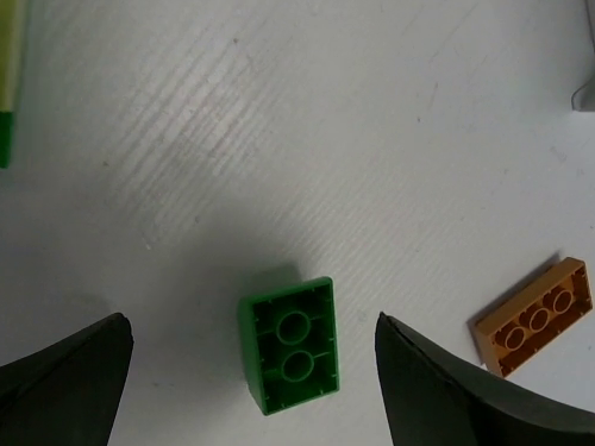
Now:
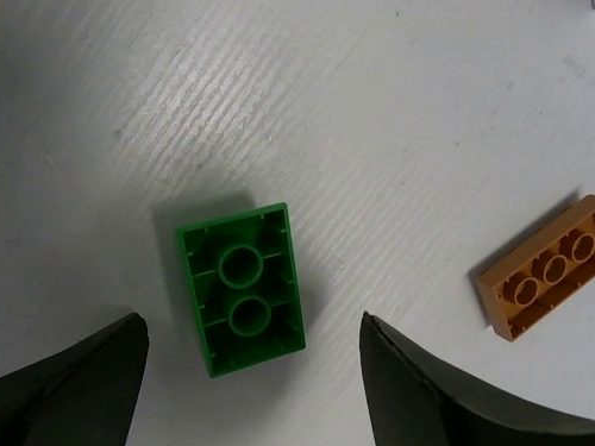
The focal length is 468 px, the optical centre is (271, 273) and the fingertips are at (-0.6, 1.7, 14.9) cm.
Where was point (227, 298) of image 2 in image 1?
[281, 352]
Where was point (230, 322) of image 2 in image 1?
[281, 371]
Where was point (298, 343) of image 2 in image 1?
[333, 386]
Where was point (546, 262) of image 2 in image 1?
[532, 313]
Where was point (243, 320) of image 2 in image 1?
[292, 369]
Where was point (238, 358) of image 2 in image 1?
[286, 400]
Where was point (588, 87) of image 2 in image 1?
[568, 170]
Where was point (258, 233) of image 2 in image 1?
[307, 301]
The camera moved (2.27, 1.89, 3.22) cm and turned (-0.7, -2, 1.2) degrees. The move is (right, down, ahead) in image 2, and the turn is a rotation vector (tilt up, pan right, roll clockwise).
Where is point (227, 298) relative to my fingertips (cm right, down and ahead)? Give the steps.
In image 1: (281, 352)
Lens distortion: small
Corrected for the turn = (281, 352) rotated by (0.7, 2, -1.2) degrees = (299, 346)
Shift in x = 299 - 227 = 72 px
Pixels from centre = 299 - 271 = 28 px
Depth = (focal length × move right - pixels from centre × move ahead) / shift = (468 × 2.27 - 28 × 3.22) / 72 = (1062.36 - 90.16) / 72 = 972.2 / 72 = 13.5 cm
Right of the camera = (x - centre x) × depth / focal length = (227 - 271) × 13.5 / 468 = -1.3 cm
Down from the camera = (y - centre y) × depth / focal length = (298 - 273) × 13.5 / 468 = 0.7 cm
From the fingertips = (right, down, depth) - fingertips = (-1.3, 0.7, 13.5) - (-0.6, 1.7, 14.9) = (-0.7, -1.0, -1.4) cm
Between the fingers? maybe
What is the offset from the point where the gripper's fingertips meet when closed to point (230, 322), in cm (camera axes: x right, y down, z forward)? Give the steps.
In image 1: (281, 371)
Lens distortion: small
Corrected for the turn = (281, 371) rotated by (0.7, 2, -1.2) degrees = (299, 365)
Shift in x = 299 - 230 = 69 px
Pixels from centre = 299 - 271 = 28 px
Depth = (focal length × move right - pixels from centre × move ahead) / shift = (468 × 2.27 - 28 × 3.22) / 69 = (1062.36 - 90.16) / 69 = 972.2 / 69 = 14.1 cm
Right of the camera = (x - centre x) × depth / focal length = (230 - 271) × 14.1 / 468 = -1.2 cm
Down from the camera = (y - centre y) × depth / focal length = (322 - 273) × 14.1 / 468 = 1.5 cm
From the fingertips = (right, down, depth) - fingertips = (-1.2, 1.5, 14.1) - (-0.6, 1.7, 14.9) = (-0.6, -0.2, -0.8) cm
Between the fingers? yes
